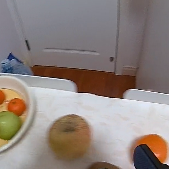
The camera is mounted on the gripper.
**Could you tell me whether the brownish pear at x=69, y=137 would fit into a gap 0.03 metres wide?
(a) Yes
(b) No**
(b) No

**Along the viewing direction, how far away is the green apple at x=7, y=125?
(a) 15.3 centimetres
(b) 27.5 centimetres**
(b) 27.5 centimetres

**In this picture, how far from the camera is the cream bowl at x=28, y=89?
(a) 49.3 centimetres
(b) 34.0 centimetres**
(b) 34.0 centimetres

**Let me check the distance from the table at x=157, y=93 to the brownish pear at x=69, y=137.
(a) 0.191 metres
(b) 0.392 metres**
(a) 0.191 metres

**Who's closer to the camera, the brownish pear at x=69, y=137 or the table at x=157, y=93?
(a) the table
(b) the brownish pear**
(b) the brownish pear

